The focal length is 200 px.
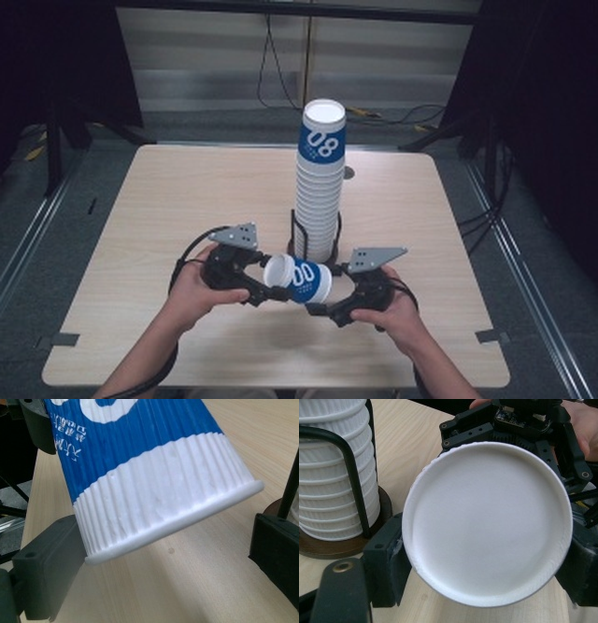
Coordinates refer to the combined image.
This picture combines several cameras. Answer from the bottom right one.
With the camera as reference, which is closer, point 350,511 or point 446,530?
point 446,530

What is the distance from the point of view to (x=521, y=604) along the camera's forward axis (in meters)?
0.204

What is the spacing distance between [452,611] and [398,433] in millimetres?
309

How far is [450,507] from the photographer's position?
7.5 centimetres

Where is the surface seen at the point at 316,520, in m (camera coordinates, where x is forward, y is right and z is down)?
(0.175, -0.111, 0.008)

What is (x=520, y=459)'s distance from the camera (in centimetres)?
6.8

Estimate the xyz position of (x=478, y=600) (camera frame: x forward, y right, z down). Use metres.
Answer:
(0.072, 0.011, 0.032)

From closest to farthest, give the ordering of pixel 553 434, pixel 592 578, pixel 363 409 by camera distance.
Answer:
pixel 592 578 < pixel 363 409 < pixel 553 434

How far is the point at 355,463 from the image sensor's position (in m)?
0.141

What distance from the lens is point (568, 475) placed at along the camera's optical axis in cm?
15.0

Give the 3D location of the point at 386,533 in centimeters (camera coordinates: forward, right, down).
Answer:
(8.0, -2.4, 0.9)

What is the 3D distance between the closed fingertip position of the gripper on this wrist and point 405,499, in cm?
17.2

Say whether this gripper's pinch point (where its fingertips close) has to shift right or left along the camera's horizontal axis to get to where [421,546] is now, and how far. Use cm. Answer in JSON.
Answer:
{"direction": "left", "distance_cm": 2.5}

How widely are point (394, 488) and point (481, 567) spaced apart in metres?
0.226

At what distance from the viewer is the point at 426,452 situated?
345mm

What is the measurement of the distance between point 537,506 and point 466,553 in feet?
0.101

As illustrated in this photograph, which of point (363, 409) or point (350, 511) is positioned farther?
point (350, 511)

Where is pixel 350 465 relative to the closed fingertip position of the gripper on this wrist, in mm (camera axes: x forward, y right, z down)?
(26, -81, -38)

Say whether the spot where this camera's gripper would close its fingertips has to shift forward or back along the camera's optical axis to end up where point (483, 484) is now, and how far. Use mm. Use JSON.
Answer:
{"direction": "back", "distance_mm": 41}

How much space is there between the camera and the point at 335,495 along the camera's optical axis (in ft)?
0.518

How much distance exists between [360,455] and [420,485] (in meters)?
0.106

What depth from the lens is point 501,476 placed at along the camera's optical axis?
0.071m

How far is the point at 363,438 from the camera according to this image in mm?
150

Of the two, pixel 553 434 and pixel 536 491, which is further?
pixel 553 434

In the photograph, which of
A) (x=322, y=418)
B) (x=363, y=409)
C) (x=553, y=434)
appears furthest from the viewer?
(x=553, y=434)

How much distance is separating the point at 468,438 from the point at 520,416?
49mm

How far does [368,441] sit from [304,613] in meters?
0.131
